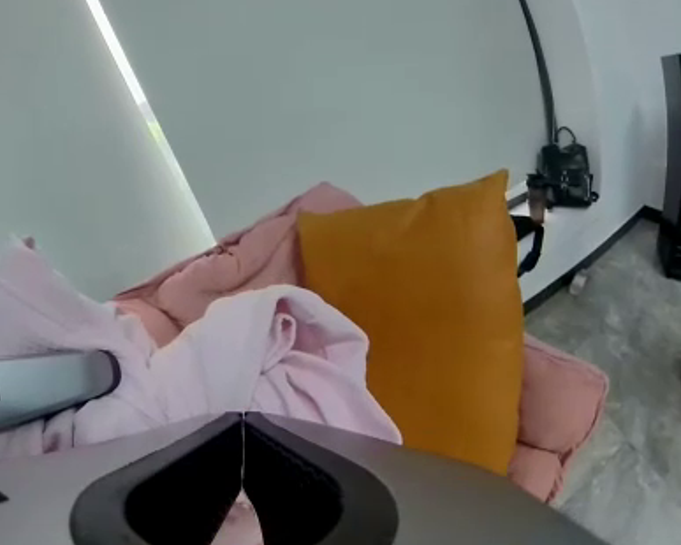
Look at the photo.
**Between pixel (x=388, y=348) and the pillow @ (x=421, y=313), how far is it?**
73mm.

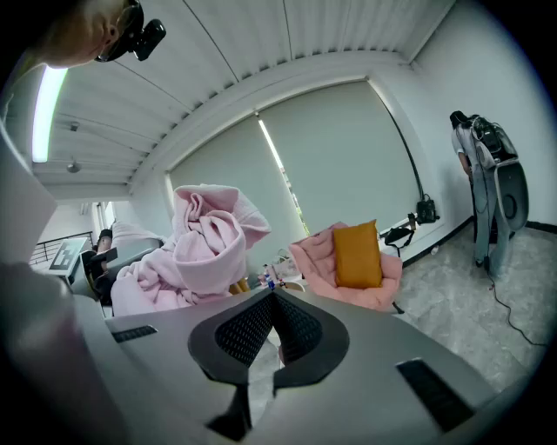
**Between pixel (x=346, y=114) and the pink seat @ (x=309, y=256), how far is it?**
1741mm.

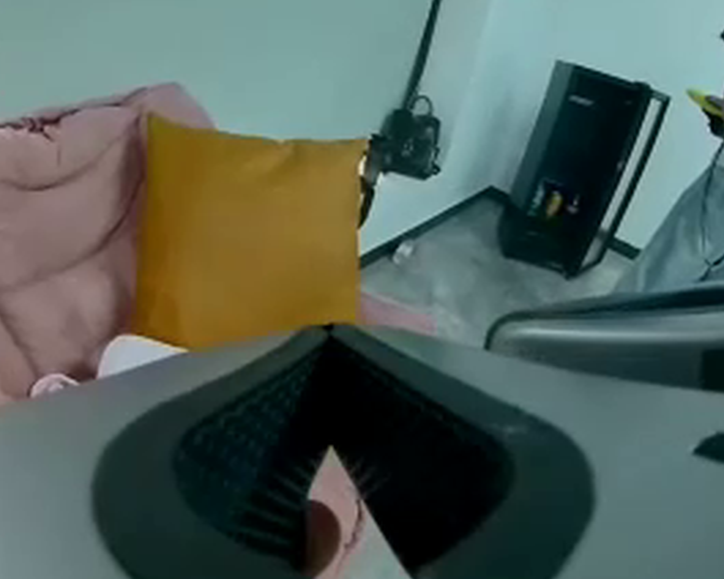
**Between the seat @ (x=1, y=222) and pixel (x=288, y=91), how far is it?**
932mm.

